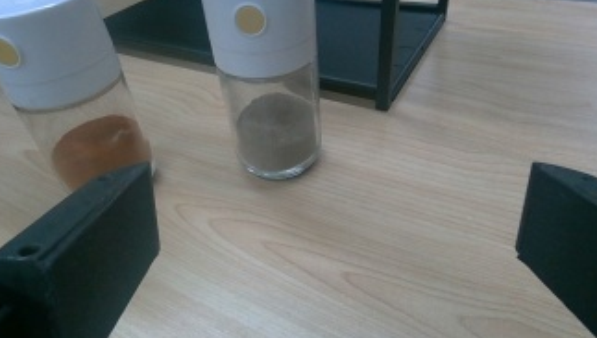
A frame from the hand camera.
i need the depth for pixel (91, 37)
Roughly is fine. 21 cm
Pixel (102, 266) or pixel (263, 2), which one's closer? pixel (102, 266)
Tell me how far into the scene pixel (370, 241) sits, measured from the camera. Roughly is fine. 23 cm
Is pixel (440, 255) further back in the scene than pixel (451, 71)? no
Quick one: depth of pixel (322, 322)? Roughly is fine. 20 cm
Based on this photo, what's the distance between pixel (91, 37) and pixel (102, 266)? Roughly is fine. 18 cm
